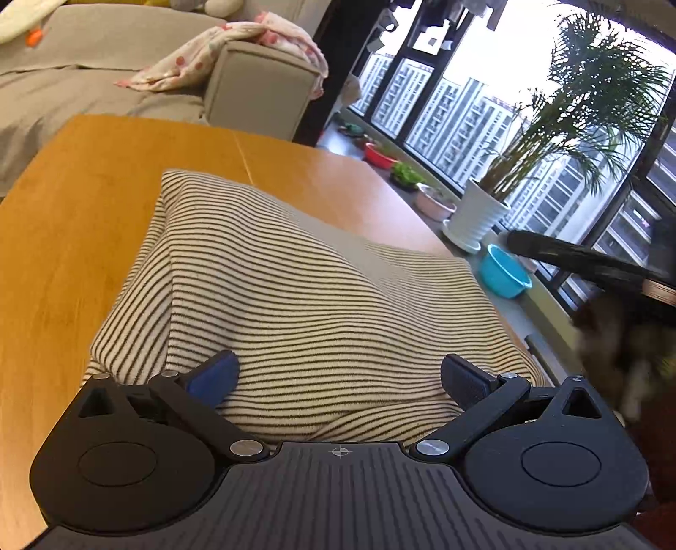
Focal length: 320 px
<question>Depth of the sofa seen at [237, 89] from the viewer, in cm? A rough figure will do. Spell it out.</question>
<answer>Sixty centimetres.</answer>
<question>Depth of the orange wooden table seen at [76, 220] from the viewer, in cm? A rough figure will do. Spell it out.</question>
<answer>Eighteen centimetres.</answer>
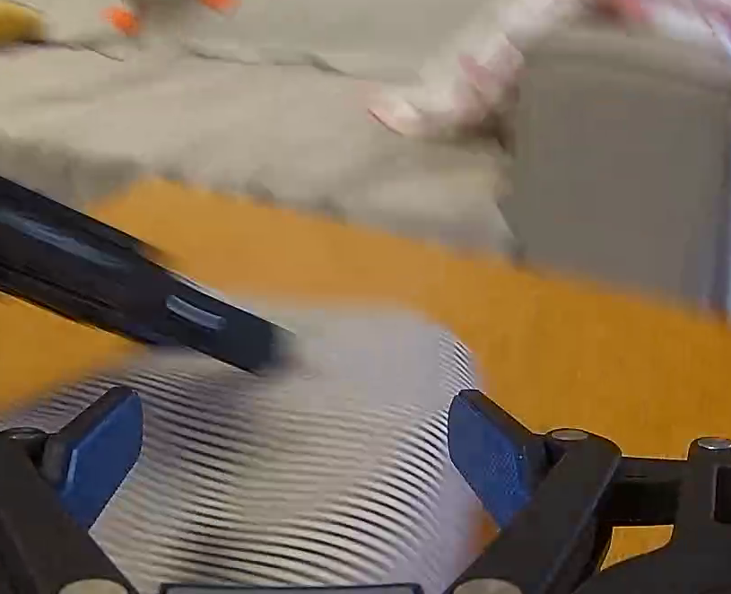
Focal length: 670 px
<question>Depth of the surface at [220, 133] from the viewer, in cm? A rough figure will do. Spell it out.</question>
<answer>Eighty-nine centimetres.</answer>
<question>Depth of the surface at [214, 143] from the viewer, in cm? A rough figure will do. Spell it out.</question>
<answer>Eighty-five centimetres.</answer>
